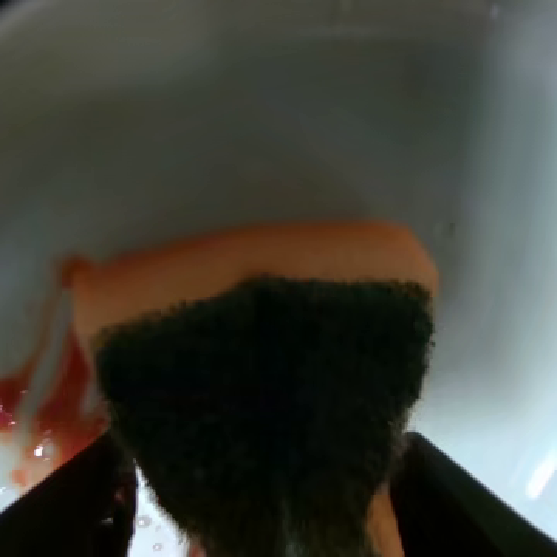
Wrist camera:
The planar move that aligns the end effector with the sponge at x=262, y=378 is 0.1cm to the right and 3.0cm up.
